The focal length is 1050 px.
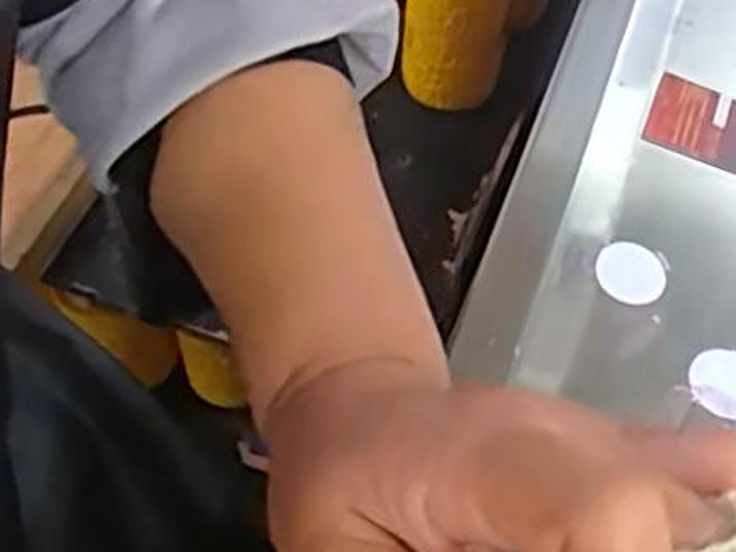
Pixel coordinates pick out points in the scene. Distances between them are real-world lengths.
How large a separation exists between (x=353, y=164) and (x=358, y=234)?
0.86 inches

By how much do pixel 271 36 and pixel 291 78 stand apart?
14 millimetres

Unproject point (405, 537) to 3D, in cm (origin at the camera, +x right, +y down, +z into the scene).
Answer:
(0.8, 5.3, 21.7)

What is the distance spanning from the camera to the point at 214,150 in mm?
327

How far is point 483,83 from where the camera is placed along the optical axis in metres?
0.87

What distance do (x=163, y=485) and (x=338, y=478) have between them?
26.3cm

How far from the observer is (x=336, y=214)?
1.044 feet

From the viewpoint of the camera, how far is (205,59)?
0.32 m

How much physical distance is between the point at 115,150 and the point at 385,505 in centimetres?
17.8

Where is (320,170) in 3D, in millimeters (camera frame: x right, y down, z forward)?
(-14, -32, 319)

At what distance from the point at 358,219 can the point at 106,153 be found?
0.09 meters

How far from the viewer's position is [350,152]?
0.32 m

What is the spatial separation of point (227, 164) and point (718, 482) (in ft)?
0.60

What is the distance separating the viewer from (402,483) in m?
0.21

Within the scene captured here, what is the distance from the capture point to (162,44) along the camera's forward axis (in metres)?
0.32

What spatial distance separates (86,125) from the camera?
0.35 meters

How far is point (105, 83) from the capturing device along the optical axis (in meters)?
0.34

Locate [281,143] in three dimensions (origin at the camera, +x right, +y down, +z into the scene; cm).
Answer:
(-2.6, -4.0, 32.2)
